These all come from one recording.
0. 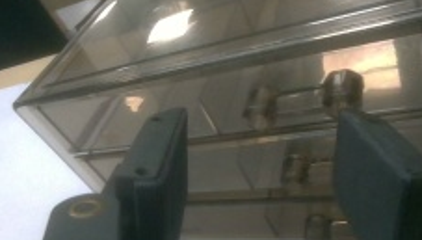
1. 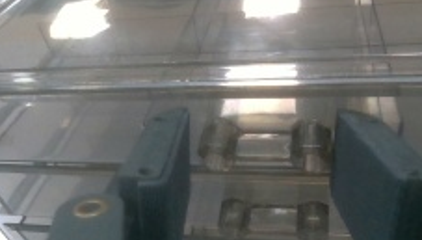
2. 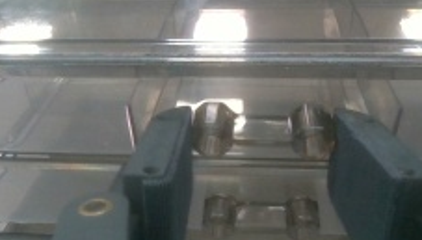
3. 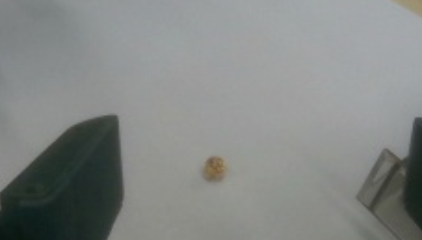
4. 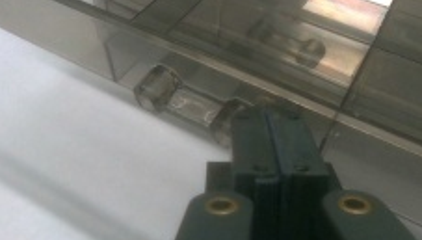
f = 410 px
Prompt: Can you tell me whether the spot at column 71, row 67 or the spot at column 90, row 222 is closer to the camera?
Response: the spot at column 90, row 222

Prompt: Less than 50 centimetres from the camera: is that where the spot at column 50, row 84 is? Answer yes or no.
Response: yes

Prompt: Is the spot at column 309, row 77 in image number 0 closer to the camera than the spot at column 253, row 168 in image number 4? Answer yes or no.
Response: no

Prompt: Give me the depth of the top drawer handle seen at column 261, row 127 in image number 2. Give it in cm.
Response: 9.6 centimetres

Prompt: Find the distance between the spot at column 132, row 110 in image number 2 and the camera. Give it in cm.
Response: 9.6 centimetres

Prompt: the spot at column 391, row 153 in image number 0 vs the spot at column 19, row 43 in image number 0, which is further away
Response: the spot at column 19, row 43 in image number 0

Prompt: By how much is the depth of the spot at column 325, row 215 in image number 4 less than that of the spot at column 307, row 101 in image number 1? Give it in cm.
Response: 2.5 centimetres

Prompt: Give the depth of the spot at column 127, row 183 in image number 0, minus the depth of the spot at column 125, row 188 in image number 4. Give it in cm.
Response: -11.7 centimetres

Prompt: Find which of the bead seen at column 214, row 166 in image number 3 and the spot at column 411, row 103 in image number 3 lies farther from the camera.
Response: the spot at column 411, row 103 in image number 3

